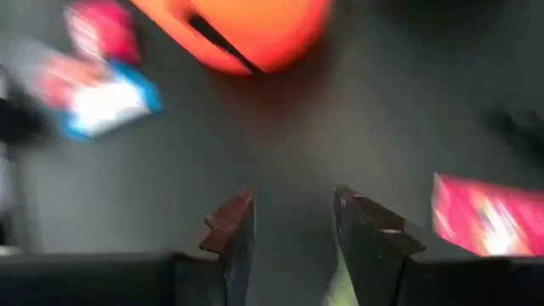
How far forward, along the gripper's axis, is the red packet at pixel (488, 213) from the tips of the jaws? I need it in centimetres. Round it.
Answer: 8 cm
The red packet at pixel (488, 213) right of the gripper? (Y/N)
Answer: Y
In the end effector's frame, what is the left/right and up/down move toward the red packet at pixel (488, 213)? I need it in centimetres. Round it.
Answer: right by 15 cm and down by 6 cm
